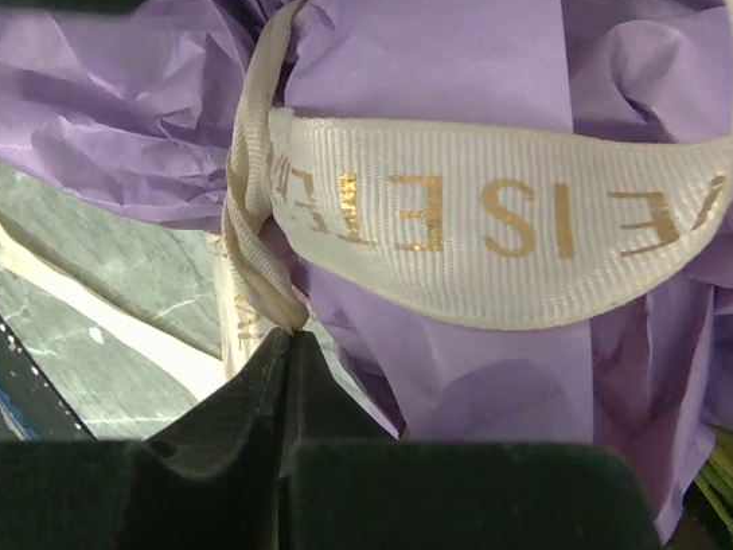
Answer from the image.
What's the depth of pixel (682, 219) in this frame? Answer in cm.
about 7.1 centimeters
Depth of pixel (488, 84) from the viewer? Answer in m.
about 0.078 meters
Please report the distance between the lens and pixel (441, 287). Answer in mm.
about 80 millimeters
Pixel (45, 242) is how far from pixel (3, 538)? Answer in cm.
about 26.9 centimeters
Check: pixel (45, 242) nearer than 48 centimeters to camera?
yes
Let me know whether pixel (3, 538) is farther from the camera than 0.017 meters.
yes
